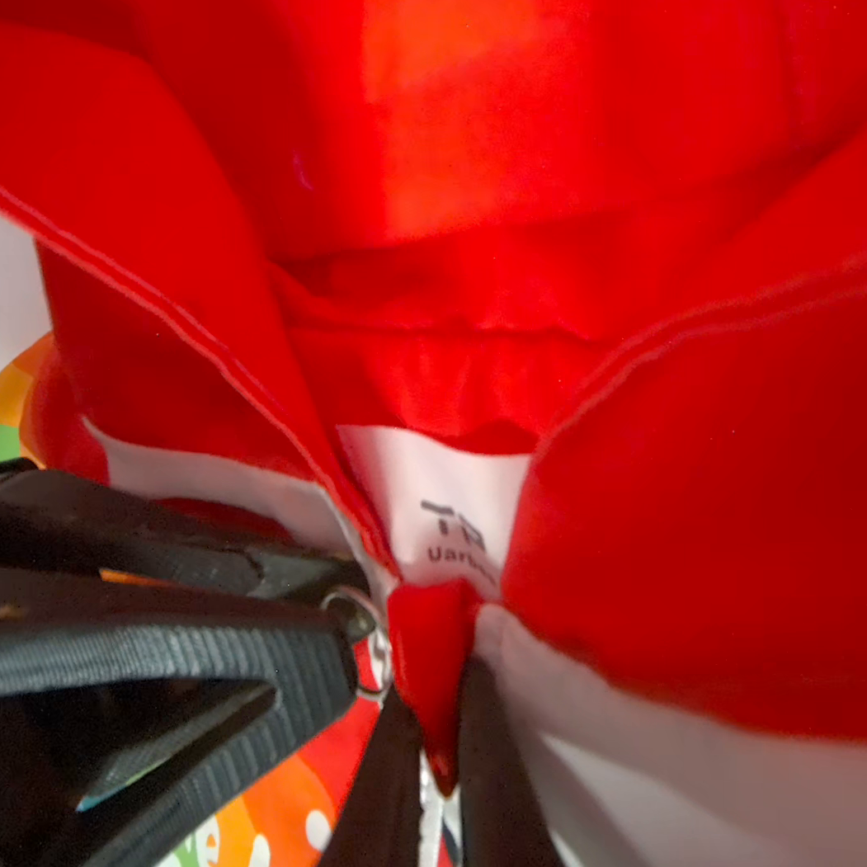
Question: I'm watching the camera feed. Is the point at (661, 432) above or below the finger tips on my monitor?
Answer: Above

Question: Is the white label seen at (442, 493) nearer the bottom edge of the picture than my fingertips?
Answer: No

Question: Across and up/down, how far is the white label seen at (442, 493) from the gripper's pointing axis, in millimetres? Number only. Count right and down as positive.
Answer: -2, -29

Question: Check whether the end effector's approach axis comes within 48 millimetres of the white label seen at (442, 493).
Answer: Yes

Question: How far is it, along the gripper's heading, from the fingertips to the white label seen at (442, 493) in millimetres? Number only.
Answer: 15

